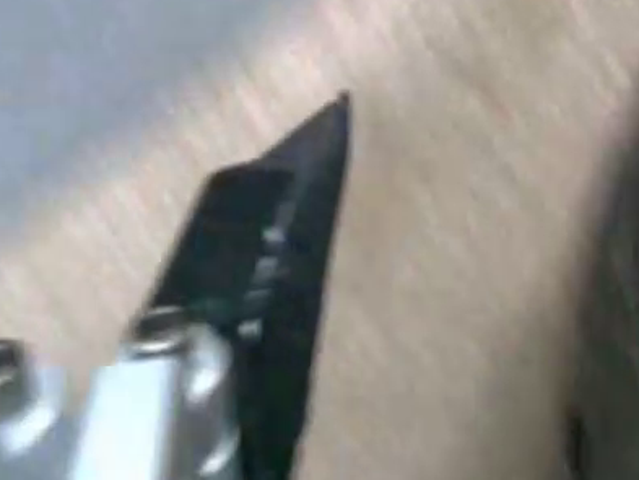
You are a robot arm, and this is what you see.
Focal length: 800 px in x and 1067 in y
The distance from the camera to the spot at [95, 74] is 39.4 centimeters.
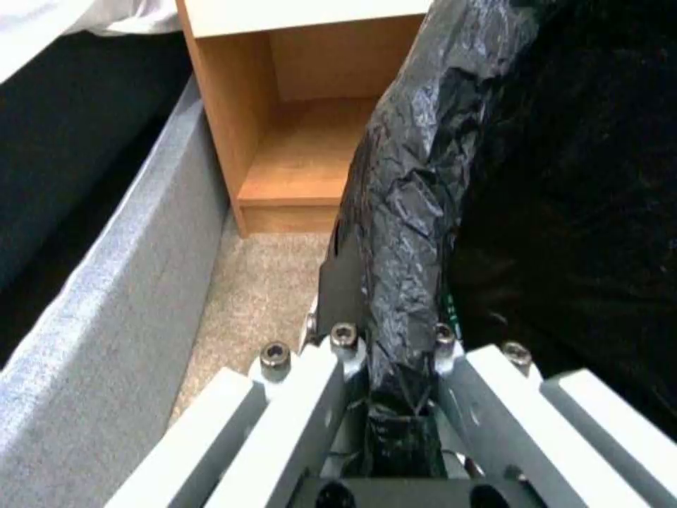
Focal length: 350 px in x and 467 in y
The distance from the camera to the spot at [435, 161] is 9.9 centimeters.
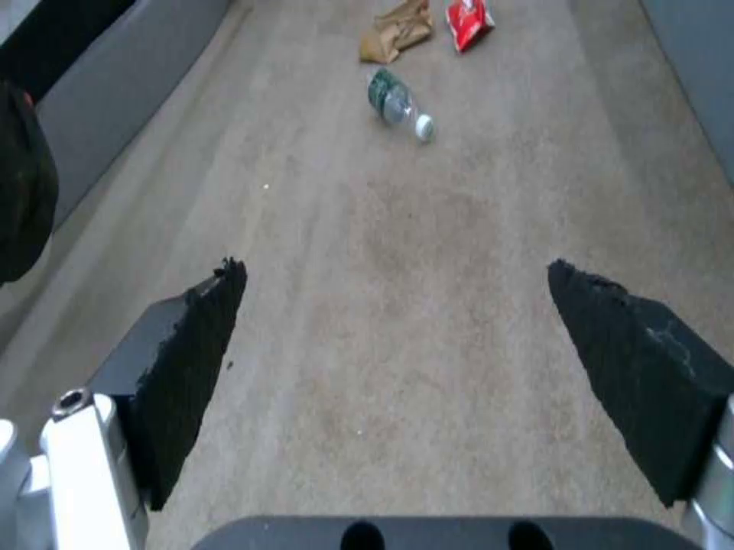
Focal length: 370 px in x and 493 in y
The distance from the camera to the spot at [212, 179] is 82.8 centimeters.
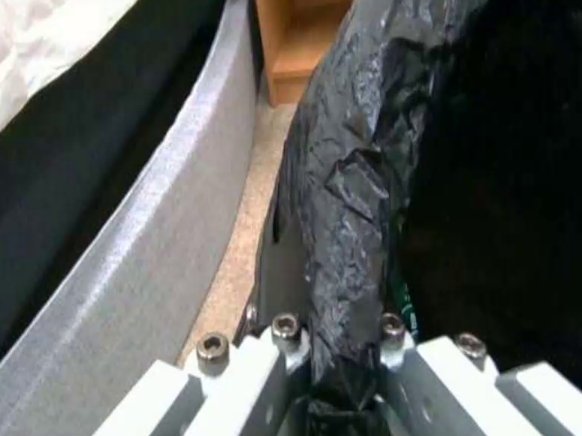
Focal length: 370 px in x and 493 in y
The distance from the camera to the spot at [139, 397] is 7.5 centimeters.
